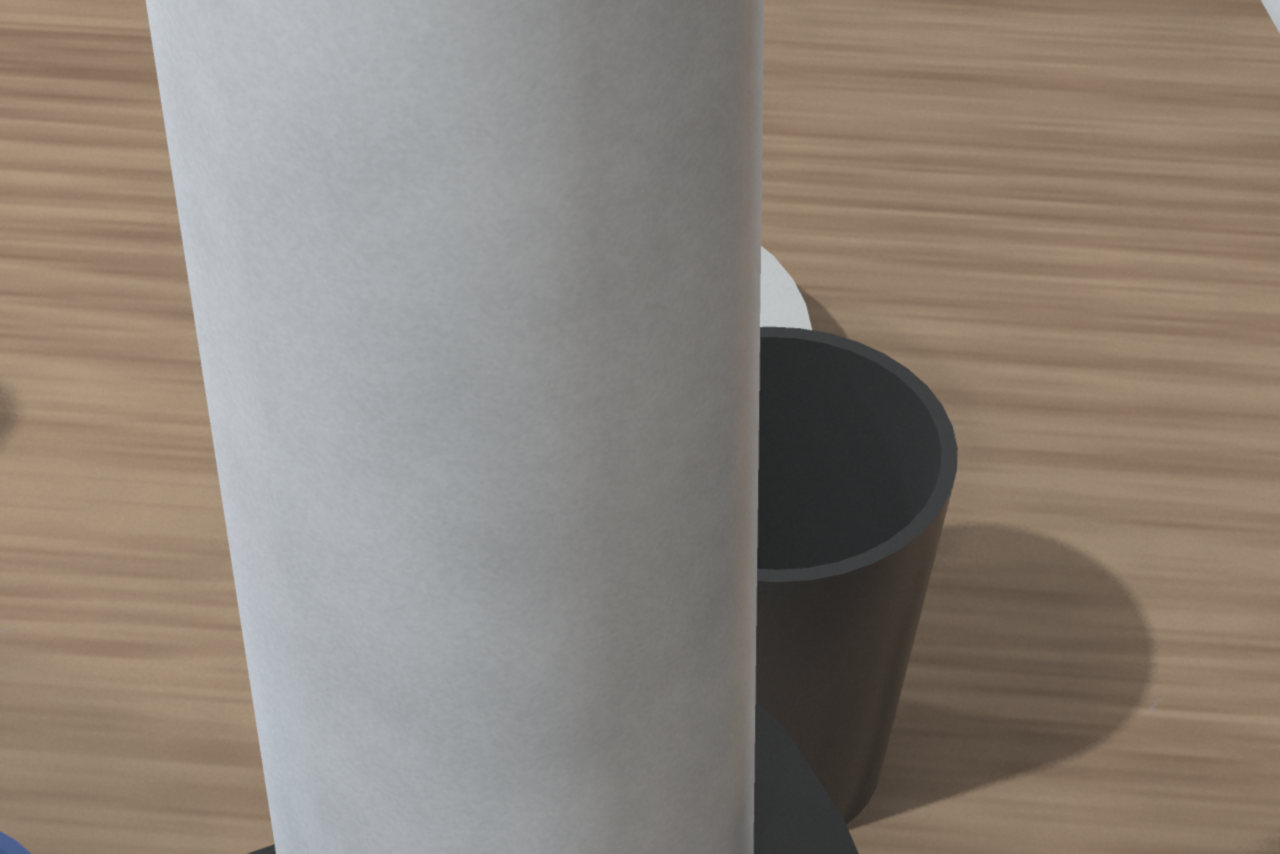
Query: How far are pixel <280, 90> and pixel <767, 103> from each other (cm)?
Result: 49.5 cm
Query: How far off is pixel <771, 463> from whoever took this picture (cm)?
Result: 60.3 cm
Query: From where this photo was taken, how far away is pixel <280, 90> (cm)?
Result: 29.2 cm
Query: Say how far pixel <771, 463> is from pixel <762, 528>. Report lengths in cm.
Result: 1.6 cm
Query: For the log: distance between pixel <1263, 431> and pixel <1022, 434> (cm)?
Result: 5.4 cm
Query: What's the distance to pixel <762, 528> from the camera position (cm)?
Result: 61.3 cm
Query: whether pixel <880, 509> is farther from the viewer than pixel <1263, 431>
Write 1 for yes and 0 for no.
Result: 0
